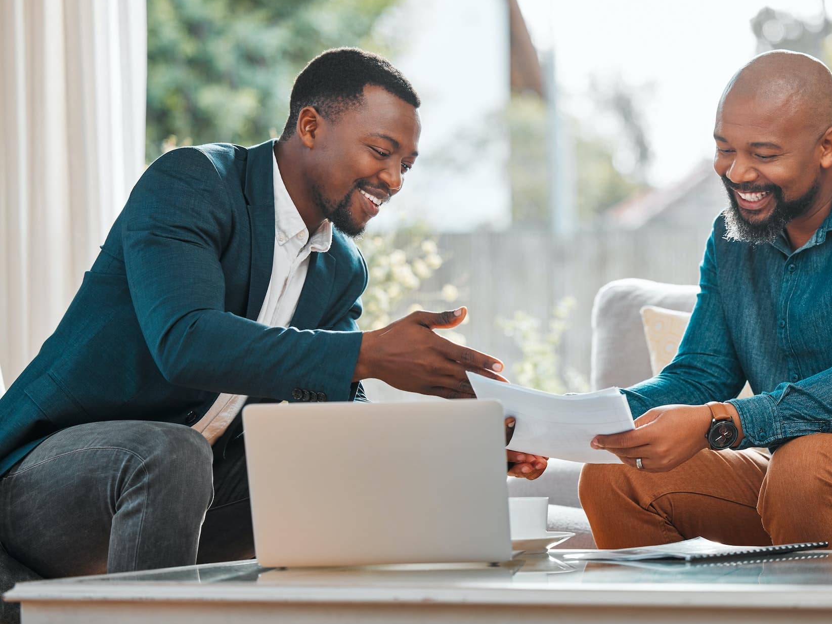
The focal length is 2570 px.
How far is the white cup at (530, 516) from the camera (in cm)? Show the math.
Opposite edges: (528, 497), (528, 539)
True size ~ 6.1 cm
Size in pixels = 539 - 497 = 42 px
Distance = focal length * true size / size in pixels = 2570 * 6.1 / 42 = 373.3 cm
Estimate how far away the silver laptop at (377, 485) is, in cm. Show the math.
Opposite edges: (249, 486), (506, 479)
True size ~ 35.3 cm
Size in pixels = sqrt((506 - 249)**2 + (486 - 479)**2) = 257 px
Distance = focal length * true size / size in pixels = 2570 * 35.3 / 257 = 353.0 cm
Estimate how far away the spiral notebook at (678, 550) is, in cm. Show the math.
Opposite edges: (580, 550), (821, 549)
True size ~ 34.1 cm
Size in pixels = sqrt((821 - 580)**2 + (550 - 549)**2) = 241 px
Distance = focal length * true size / size in pixels = 2570 * 34.1 / 241 = 363.6 cm
